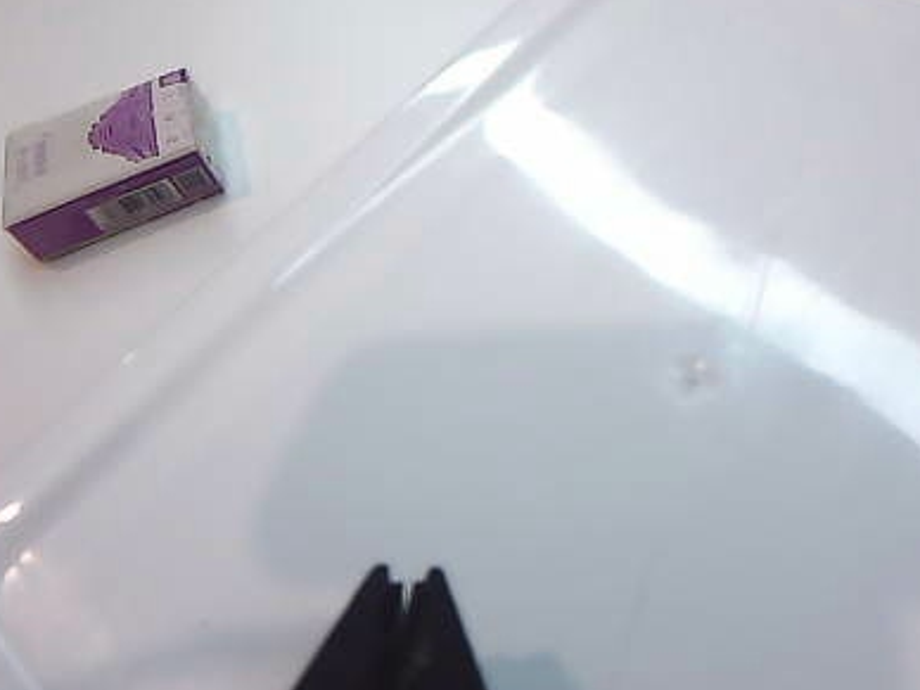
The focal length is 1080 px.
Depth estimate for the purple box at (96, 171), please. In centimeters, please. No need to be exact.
40 centimeters
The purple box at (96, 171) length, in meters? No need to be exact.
0.08 meters
